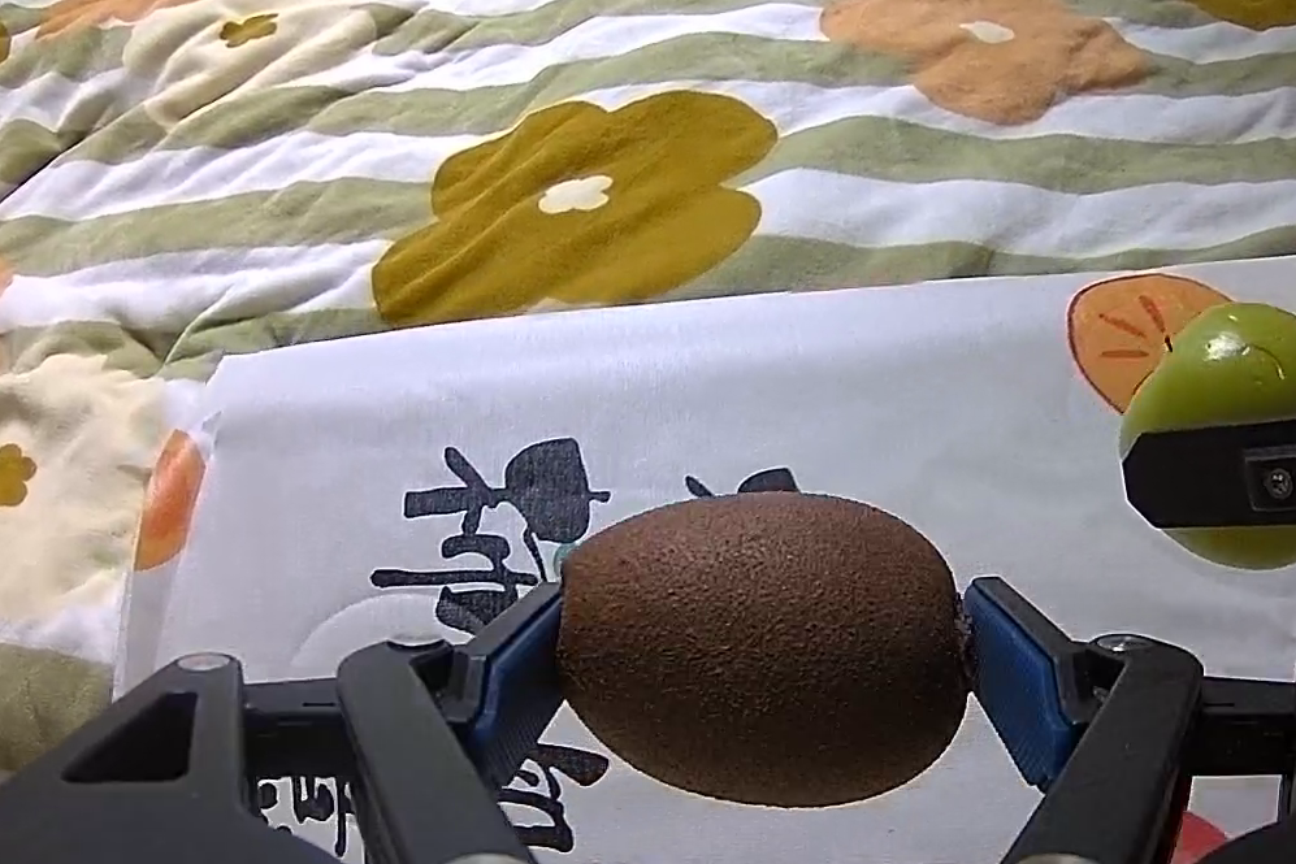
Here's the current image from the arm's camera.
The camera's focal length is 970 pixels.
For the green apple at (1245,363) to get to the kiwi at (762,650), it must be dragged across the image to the left.
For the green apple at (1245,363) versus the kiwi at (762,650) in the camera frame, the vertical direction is up.
